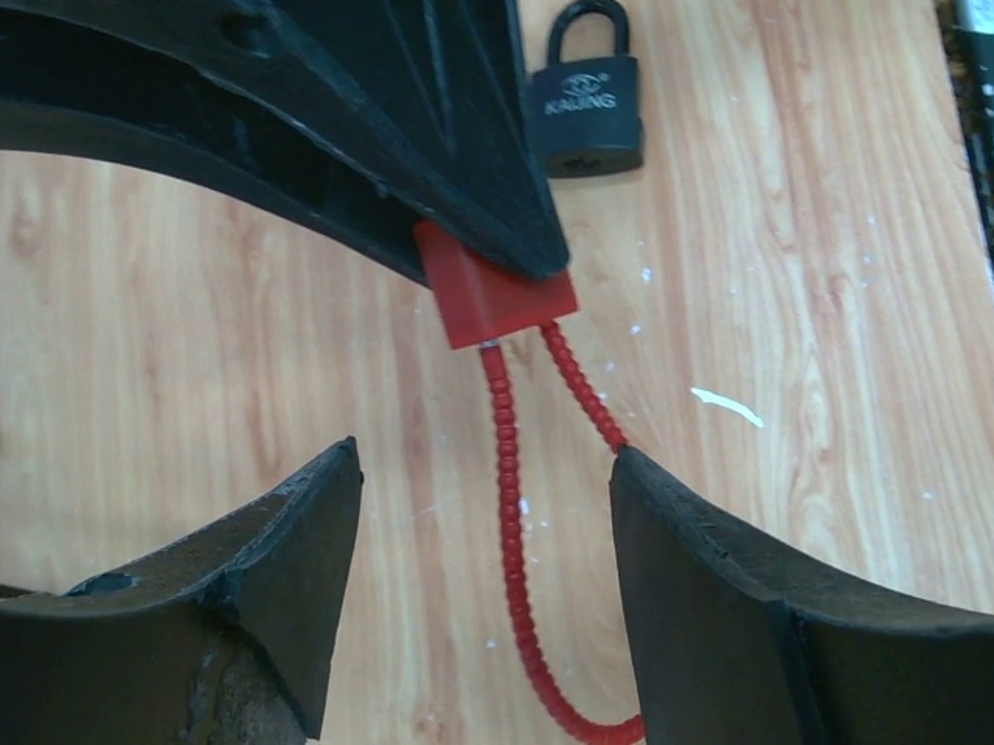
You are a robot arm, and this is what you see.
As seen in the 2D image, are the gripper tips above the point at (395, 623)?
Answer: Yes
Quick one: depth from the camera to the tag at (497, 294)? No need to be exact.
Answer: About 6 in
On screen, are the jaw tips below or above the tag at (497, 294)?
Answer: Below
